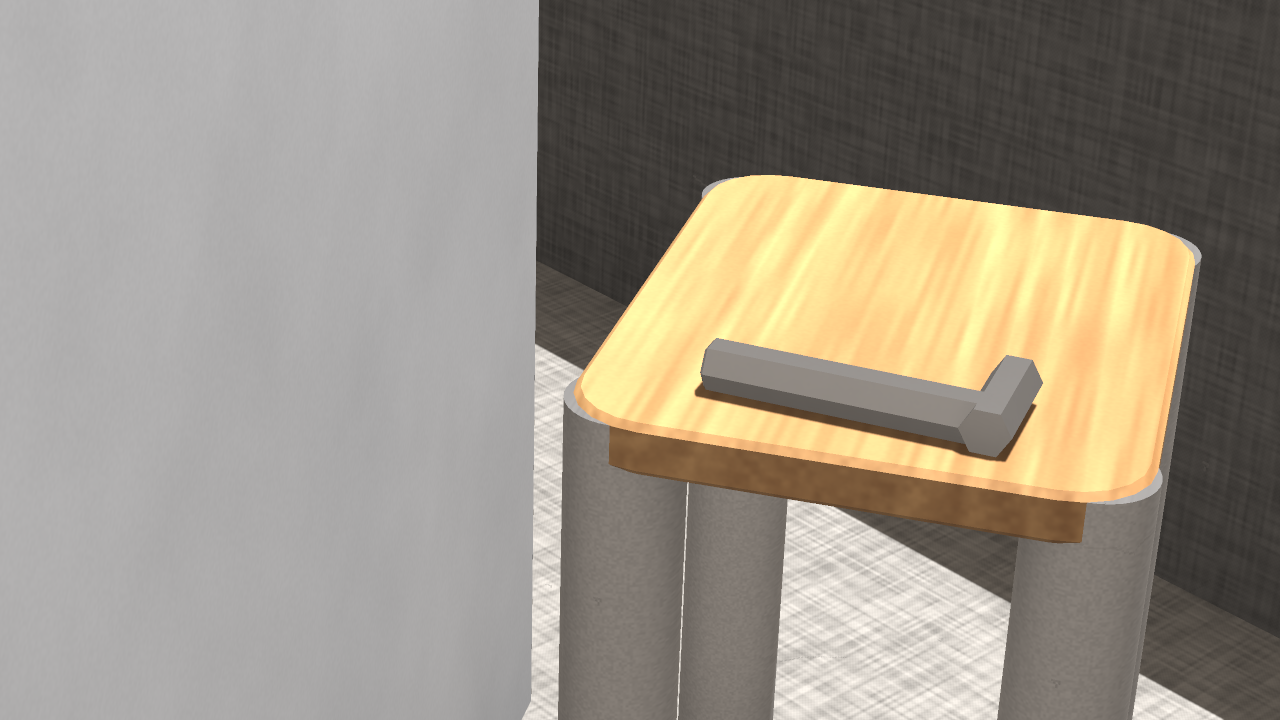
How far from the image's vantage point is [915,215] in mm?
385

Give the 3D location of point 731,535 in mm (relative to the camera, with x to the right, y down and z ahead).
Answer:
(16, 31, 412)

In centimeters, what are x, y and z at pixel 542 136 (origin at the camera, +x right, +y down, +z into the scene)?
(-2.7, -6.2, 65.0)

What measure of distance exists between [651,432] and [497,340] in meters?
0.099

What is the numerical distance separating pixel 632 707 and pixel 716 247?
7.6 cm

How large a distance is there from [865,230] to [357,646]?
0.105 meters

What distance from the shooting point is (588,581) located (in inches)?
13.05

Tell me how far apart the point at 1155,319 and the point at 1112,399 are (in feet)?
0.095

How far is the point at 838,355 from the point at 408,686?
9.8 centimetres

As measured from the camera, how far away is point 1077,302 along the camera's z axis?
35.7 centimetres

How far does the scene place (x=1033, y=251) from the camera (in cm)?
37.4

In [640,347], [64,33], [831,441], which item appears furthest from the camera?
[640,347]

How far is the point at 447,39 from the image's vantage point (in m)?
0.360

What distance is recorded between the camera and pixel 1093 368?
1.105 ft

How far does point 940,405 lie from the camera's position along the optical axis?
0.313m

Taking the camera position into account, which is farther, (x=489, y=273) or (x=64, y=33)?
(x=489, y=273)

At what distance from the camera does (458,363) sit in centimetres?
38.9

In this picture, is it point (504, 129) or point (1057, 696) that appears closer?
point (1057, 696)

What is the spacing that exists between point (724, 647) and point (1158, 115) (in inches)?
6.04

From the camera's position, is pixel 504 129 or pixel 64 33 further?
pixel 504 129

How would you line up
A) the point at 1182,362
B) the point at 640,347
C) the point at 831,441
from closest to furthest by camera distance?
the point at 831,441 → the point at 640,347 → the point at 1182,362

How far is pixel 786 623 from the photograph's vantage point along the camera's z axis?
0.503 m

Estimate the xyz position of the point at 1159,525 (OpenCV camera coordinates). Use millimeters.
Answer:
(88, 28, 396)
